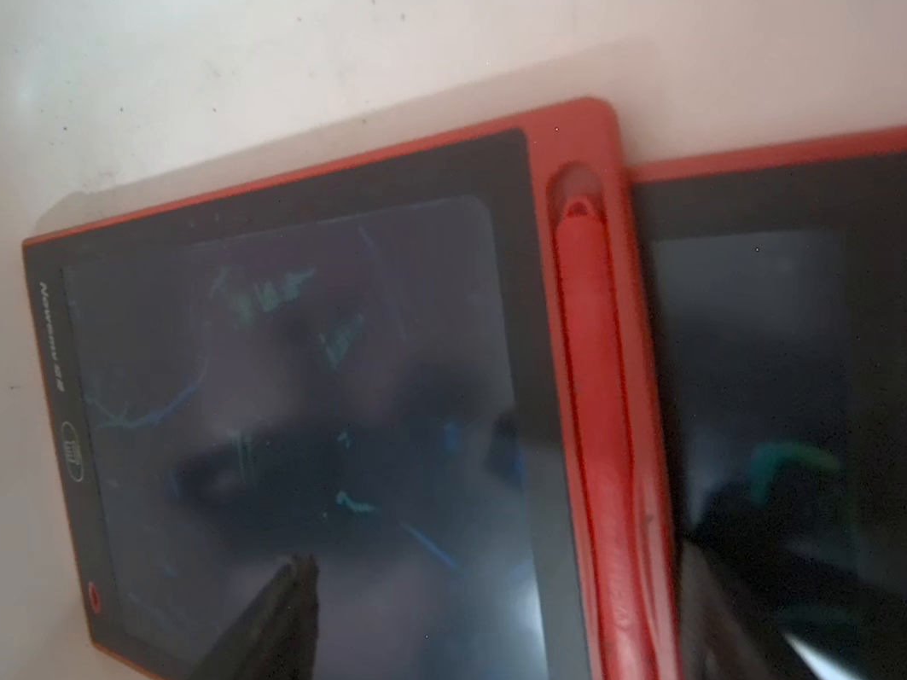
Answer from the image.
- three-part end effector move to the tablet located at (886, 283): Right 2 inches, then up 2 inches, then forward 0 inches.
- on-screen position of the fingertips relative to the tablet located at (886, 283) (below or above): Below.
